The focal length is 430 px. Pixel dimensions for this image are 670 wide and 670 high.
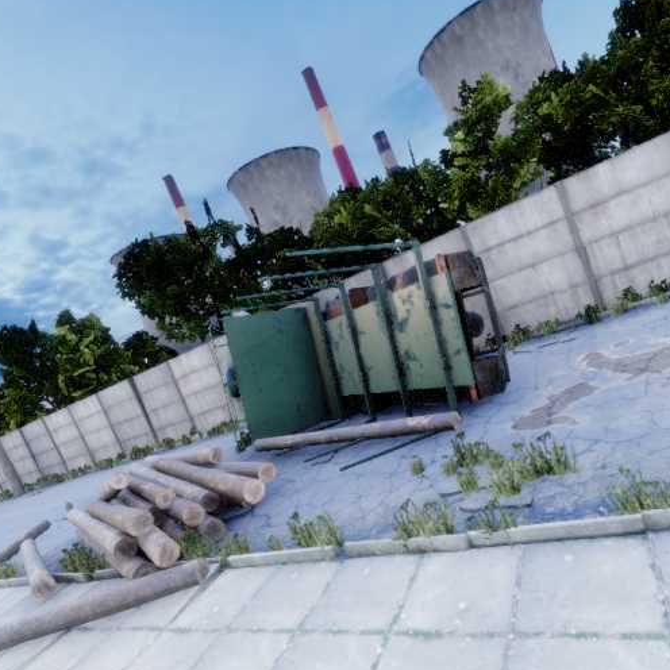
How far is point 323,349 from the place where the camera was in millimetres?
11871

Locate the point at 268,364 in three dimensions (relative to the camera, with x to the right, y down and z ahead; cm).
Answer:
(-173, 79, 1165)

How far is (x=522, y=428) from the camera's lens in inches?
244

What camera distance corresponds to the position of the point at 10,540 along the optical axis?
14.2 metres

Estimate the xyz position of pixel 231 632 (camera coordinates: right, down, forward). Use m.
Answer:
(-1.03, 3.02, 4.36)

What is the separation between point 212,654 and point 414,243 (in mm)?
6453

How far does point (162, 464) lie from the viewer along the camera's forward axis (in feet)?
33.6

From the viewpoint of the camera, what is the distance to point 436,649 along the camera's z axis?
305cm

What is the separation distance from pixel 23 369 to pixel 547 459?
33368 mm

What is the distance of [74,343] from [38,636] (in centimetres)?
2364

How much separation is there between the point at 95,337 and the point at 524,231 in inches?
970

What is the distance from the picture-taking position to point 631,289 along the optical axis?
1101cm

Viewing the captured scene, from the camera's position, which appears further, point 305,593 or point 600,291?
point 600,291

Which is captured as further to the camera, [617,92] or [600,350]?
[617,92]

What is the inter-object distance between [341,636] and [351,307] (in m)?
7.78

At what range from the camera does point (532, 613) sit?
297 cm

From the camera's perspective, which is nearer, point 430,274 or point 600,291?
point 430,274

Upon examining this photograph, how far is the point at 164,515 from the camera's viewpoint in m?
7.98

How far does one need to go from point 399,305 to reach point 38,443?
1090 inches

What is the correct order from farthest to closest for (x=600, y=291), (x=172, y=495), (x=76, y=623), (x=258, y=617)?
(x=600, y=291), (x=172, y=495), (x=76, y=623), (x=258, y=617)

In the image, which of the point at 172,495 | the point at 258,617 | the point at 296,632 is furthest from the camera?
the point at 172,495

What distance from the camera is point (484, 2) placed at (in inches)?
2925

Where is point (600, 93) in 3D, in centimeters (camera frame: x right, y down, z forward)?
(801, -723, 1267)
